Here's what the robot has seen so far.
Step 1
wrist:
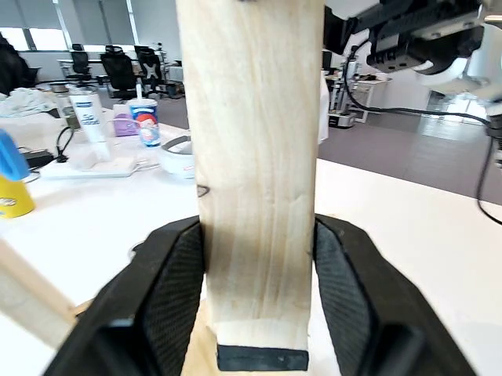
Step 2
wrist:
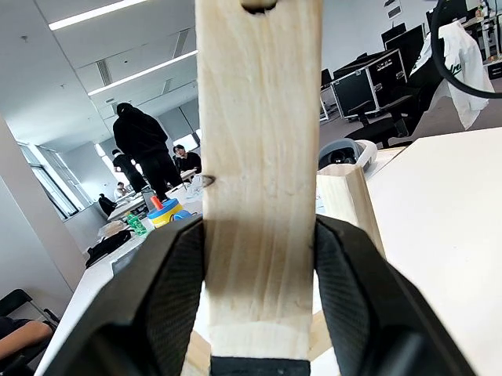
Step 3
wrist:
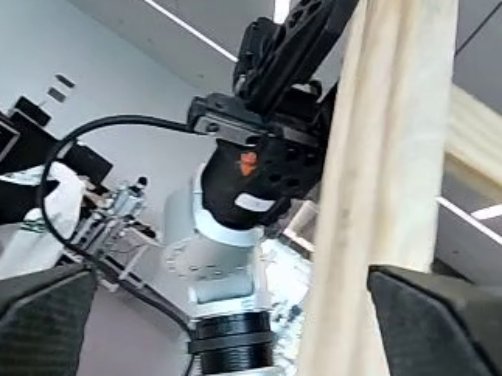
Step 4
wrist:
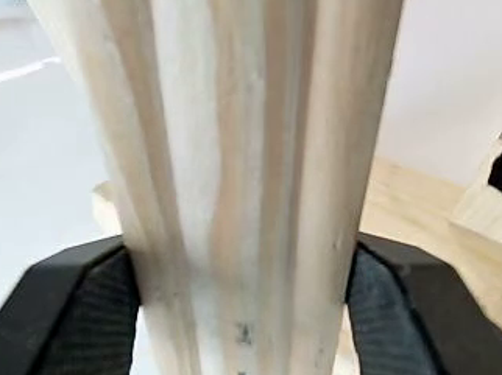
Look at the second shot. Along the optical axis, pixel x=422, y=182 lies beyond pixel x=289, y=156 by 0.449 meters.
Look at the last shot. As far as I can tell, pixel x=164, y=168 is 0.076 meters from the camera.
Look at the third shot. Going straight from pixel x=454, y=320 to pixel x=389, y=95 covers 0.150 meters.
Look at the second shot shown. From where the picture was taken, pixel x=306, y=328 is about 0.093 meters away.
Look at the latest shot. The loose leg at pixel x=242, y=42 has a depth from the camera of 0.065 meters.
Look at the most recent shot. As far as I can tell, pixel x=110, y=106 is 0.071 meters from the camera.
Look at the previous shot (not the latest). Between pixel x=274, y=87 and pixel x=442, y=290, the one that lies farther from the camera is pixel x=274, y=87.
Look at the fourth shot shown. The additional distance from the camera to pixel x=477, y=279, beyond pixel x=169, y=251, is 0.132 meters.
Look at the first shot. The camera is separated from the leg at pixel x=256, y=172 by 0.080 meters.
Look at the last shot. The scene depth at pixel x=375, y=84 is 0.072 meters.
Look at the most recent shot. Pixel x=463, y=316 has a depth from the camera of 0.065 meters.
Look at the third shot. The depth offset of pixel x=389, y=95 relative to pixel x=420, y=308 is 0.128 meters.
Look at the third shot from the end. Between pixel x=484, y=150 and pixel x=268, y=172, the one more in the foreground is pixel x=268, y=172.
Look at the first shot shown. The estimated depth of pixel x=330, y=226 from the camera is 0.077 meters.
